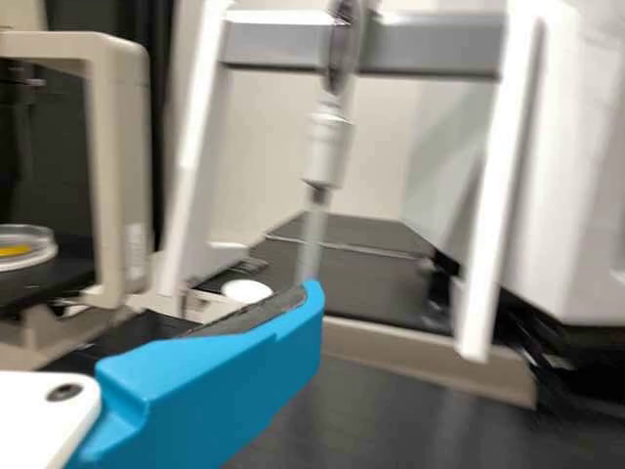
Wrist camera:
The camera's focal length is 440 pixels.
Query: Distance of the dish located at x=25, y=248 from the lens?
Result: 43.0 centimetres
Query: What's farther from the viewpoint: the surface at x=507, y=227 or the surface at x=150, y=37?
Result: the surface at x=150, y=37
Query: Measure the surface at x=267, y=290 to the dish located at x=25, y=248, straight line.
Result: 24.6 centimetres
Query: Tell me the distance from the camera to the surface at x=533, y=266.
Result: 32.4 centimetres
Query: Report the depth value at the surface at x=576, y=94.
Result: 28.9 centimetres
Query: I want to know how far the surface at x=313, y=166 is from the camera.
Result: 35.2 centimetres
